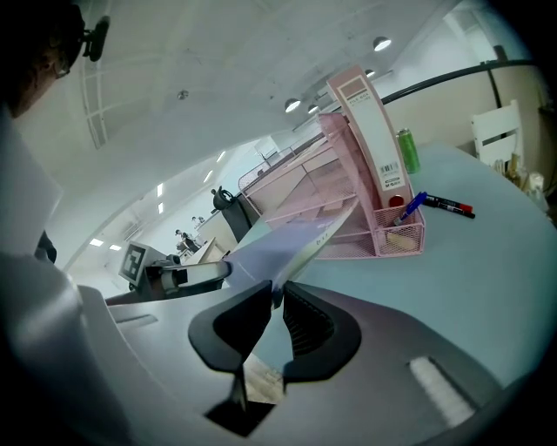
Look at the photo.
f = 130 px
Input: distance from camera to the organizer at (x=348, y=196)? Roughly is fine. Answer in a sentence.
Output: I'd estimate 0.19 meters.
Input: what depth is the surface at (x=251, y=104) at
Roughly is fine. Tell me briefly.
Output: 3.12 meters, roughly.
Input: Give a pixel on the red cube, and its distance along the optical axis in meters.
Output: I don't see the red cube anywhere in the frame.
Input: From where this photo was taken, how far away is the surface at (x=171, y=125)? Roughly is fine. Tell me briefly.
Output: Roughly 1.83 meters.
